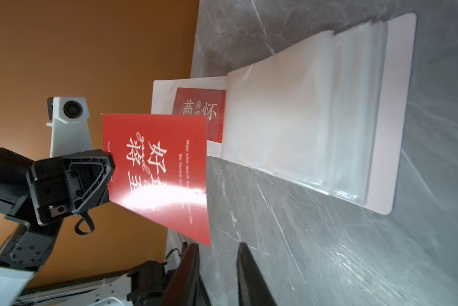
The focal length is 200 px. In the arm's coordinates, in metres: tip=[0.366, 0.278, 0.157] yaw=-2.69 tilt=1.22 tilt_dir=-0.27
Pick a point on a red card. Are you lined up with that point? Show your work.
Red card: pixel (156, 145)
Where the gripper would land if it went straight down: (380, 228)
Error right in the picture ~ -0.086 m
Error up in the picture ~ 0.061 m
Picture right, in the arm's axes = (cos(yaw), sin(yaw)) = (cos(-2.69), sin(-2.69)) = (-0.900, -0.436)
Picture up, in the arm's axes = (-sin(yaw), cos(yaw)) = (0.436, -0.900)
Move = error right * picture right + error up * picture up = -0.086 * (-0.900, -0.436) + 0.061 * (0.436, -0.900) = (0.104, -0.017) m
Goal = tip + move = (0.366, 0.278) + (0.104, -0.017) = (0.470, 0.261) m
Length of the move = sqrt(0.104**2 + (-0.017)**2) = 0.105 m
Lined up (within 0.02 m)? 0.105 >= 0.02, so no
